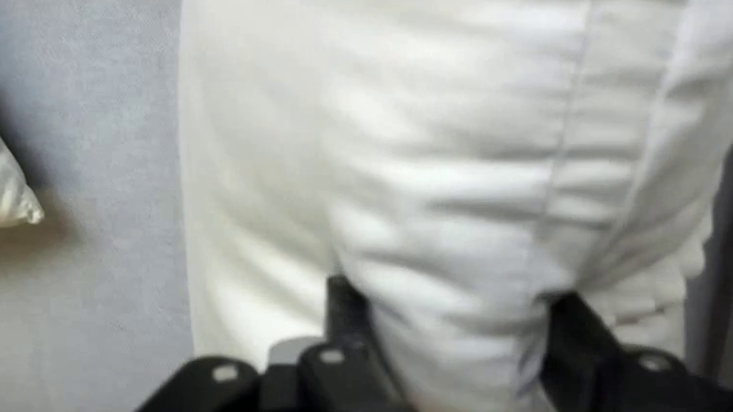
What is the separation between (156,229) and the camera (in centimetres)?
46.4

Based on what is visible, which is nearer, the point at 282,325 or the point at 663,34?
the point at 663,34

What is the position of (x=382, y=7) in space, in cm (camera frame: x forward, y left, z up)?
(12.8, -0.3, 3.5)

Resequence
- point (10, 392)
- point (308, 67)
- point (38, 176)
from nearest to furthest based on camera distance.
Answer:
point (308, 67), point (38, 176), point (10, 392)

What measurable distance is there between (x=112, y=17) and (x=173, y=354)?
23.4cm

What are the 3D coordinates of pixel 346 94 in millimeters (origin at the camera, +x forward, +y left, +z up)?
(137, 4, 21)

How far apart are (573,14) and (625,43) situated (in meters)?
0.01

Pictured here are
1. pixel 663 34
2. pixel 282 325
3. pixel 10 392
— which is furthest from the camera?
pixel 10 392

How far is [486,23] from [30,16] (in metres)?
0.39

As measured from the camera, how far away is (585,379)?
0.14 metres

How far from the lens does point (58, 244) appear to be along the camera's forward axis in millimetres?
491

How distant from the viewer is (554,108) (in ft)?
0.40

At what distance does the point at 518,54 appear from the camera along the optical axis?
0.394ft

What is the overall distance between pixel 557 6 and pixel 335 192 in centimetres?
5.4

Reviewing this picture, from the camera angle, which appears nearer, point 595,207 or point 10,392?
point 595,207

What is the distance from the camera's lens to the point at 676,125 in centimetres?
12.7

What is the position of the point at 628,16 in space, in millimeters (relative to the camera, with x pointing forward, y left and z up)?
(119, -41, 30)

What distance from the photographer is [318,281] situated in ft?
0.55

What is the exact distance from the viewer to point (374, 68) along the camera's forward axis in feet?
0.43

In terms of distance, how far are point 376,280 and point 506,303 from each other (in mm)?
26

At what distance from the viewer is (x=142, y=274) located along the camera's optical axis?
481 mm

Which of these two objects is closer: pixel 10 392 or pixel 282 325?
pixel 282 325

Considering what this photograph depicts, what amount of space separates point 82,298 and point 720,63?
1.552ft
